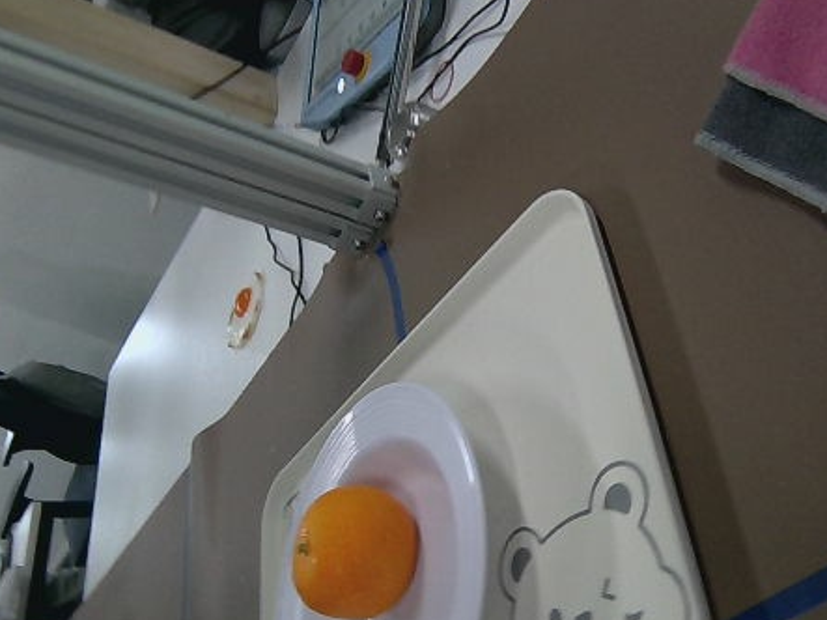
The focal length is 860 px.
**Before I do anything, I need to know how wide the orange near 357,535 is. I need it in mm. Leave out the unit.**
68

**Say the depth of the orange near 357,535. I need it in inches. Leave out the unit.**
18.8

